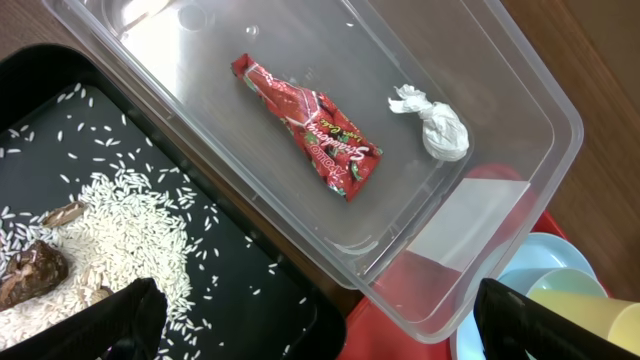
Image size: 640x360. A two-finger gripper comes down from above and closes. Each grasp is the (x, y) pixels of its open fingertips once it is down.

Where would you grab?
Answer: [[279, 150], [331, 91]]

